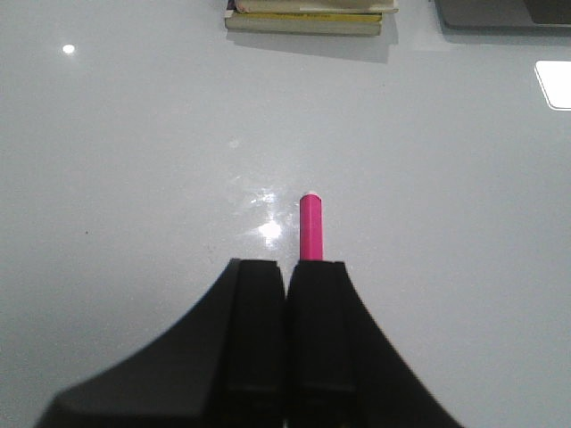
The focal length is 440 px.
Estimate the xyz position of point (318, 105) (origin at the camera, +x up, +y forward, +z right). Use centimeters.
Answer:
(7.7, 38.0, 2.8)

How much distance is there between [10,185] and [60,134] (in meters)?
0.06

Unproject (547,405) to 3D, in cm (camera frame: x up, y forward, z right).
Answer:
(-11.8, 24.5, 14.6)

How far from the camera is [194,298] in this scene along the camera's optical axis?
11.13 inches

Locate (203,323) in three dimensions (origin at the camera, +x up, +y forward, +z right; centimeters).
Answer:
(-2.5, 8.4, -1.6)

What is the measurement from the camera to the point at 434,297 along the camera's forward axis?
0.922 feet

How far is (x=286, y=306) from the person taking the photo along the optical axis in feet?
0.32

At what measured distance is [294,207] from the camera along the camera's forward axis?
32.0 centimetres

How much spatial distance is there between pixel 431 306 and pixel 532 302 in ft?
0.21

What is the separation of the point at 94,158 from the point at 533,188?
338 mm

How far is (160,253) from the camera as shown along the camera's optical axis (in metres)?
0.30

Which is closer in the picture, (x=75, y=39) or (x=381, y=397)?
(x=381, y=397)

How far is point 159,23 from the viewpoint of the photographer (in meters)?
0.45

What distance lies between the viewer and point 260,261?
0.363 feet

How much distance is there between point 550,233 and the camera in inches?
12.07

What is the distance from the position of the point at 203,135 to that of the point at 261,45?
0.411 ft

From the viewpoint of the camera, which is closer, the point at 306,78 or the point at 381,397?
the point at 381,397

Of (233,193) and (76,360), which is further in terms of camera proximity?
(233,193)

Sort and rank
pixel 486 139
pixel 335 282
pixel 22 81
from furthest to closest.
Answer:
pixel 22 81 → pixel 486 139 → pixel 335 282

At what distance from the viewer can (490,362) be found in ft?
0.85

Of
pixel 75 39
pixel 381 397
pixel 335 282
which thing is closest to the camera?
pixel 381 397

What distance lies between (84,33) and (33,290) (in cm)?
27.2

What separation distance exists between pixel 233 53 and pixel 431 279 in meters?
0.27
